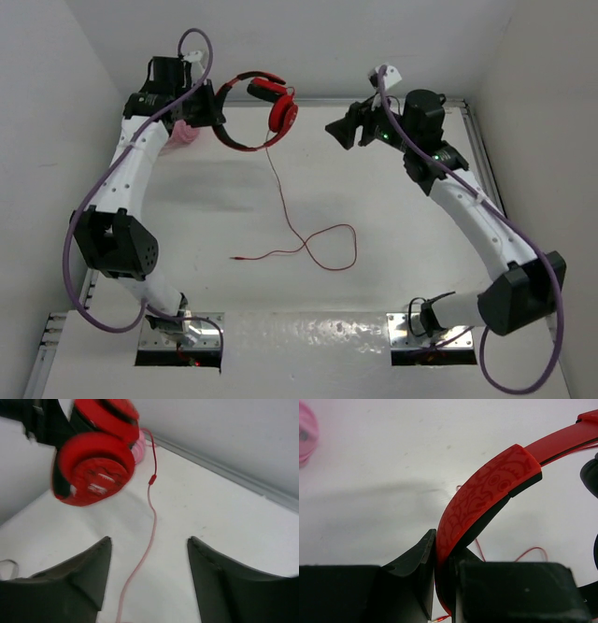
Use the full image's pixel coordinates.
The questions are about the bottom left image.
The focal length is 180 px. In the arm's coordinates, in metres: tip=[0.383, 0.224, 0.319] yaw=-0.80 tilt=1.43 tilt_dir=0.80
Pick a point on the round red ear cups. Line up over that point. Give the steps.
Round red ear cups: pixel (95, 469)
Spot straight below the gripper: (179, 600)
Offset right in the image ≈ -0.053 m
Offset up in the image ≈ 0.080 m
Image right, in the arm's axes = (cos(yaw), sin(yaw)) = (cos(-0.80), sin(-0.80)) = (0.697, -0.717)
Image up, in the arm's axes = (-sin(yaw), cos(yaw)) = (0.717, 0.697)
Move = offset right · image right + offset up · image up = -0.053 · (0.697, -0.717) + 0.080 · (0.717, 0.697) = (0.020, 0.094) m
Goal = tip + move = (0.383, 0.224) + (0.020, 0.094) = (0.403, 0.318) m
Distance to move = √(0.020² + 0.094²) = 0.096 m
Lined up before the move (within 0.02 m)? 0.096 ≥ 0.02, so no
